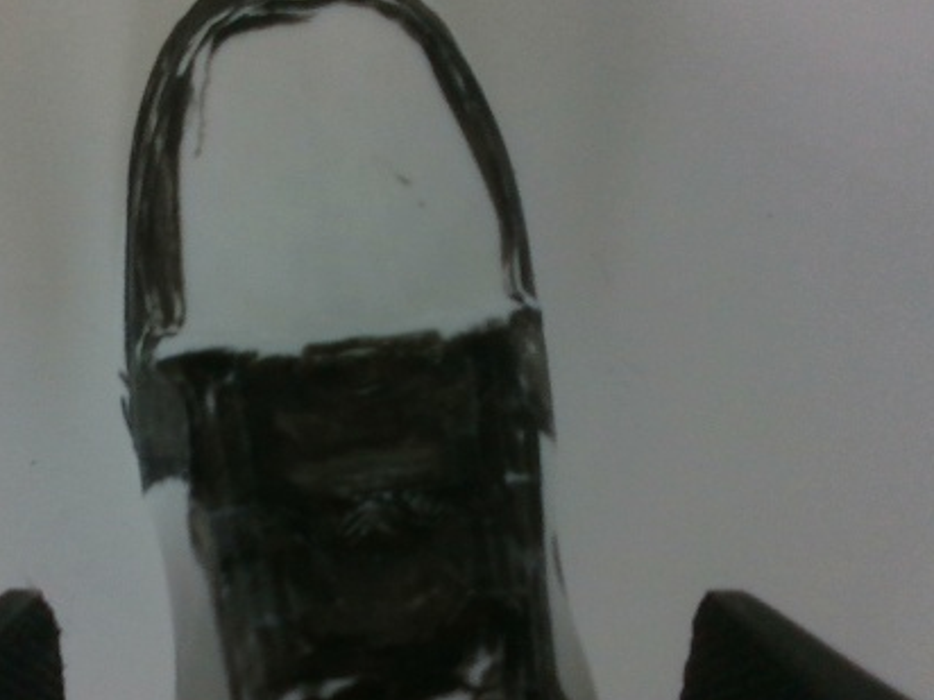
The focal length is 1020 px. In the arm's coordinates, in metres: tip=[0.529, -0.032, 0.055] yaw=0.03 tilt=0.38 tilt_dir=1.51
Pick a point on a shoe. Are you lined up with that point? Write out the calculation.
Shoe: at (357, 413)
Where the gripper would land: (379, 660)
Error right in the image ≈ -0.003 m
Error up in the image ≈ 0.029 m
Image right, in the arm's axes = (cos(yaw), sin(yaw)) = (cos(0.03), sin(0.03)) = (1.000, 0.030)
Image up, in the arm's axes = (-sin(yaw), cos(yaw)) = (-0.030, 1.000)
Move = error right × image right + error up × image up = -0.003 × (1.000, 0.030) + 0.029 × (-0.030, 1.000) = (-0.004, 0.029) m
Target = tip + move = (0.529, -0.032) + (-0.004, 0.029) = (0.525, -0.003) m
Distance to move = √((-0.004)² + 0.029²) = 0.029 m
Lined up (within 0.02 m)? 0.029 ≥ 0.02, so no
